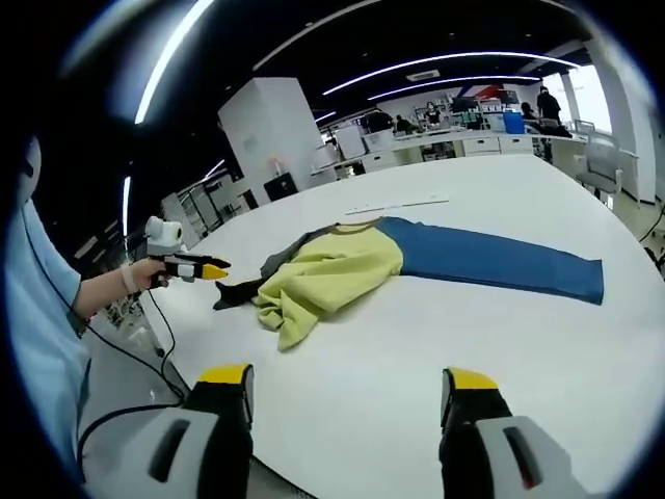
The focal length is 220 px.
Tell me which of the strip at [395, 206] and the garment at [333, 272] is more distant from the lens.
the strip
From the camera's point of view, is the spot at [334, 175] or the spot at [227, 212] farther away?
the spot at [227, 212]
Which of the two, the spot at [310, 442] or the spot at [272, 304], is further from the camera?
the spot at [272, 304]
